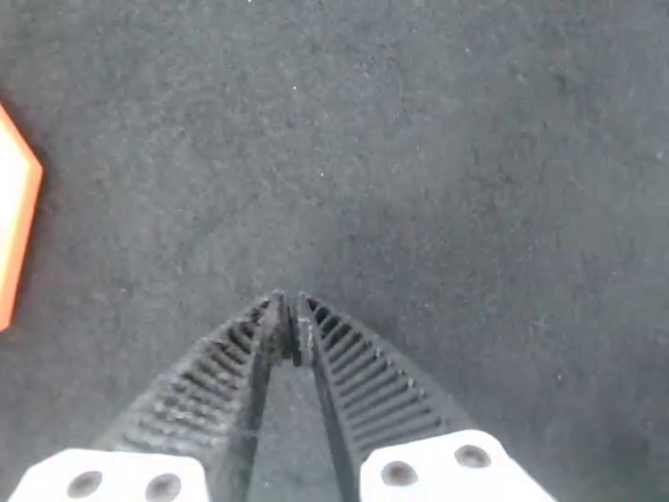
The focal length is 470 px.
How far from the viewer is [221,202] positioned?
0.464 feet

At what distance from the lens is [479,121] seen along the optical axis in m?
0.14

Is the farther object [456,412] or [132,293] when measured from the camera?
[132,293]

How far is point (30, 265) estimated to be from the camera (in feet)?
0.46

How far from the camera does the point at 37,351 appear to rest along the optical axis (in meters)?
0.14

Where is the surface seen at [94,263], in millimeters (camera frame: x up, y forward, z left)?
(-6, 140, 69)

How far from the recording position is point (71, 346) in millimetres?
139

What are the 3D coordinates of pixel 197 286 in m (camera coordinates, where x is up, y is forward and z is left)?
(-0.012, 0.140, 0.039)

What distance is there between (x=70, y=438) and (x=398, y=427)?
0.343 feet

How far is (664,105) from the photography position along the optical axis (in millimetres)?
146

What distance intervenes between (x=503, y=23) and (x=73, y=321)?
15.6 centimetres

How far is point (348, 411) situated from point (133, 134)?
104 millimetres

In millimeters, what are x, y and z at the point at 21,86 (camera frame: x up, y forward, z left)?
(47, 142, 92)

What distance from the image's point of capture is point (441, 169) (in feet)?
0.47

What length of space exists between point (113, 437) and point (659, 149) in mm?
163

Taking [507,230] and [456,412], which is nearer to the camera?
[456,412]

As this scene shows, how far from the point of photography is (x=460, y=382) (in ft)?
0.46

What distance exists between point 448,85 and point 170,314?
10.8 centimetres

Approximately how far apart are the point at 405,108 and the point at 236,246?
2.58 inches

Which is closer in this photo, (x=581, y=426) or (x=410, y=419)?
(x=410, y=419)

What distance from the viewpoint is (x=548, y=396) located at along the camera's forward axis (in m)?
0.14
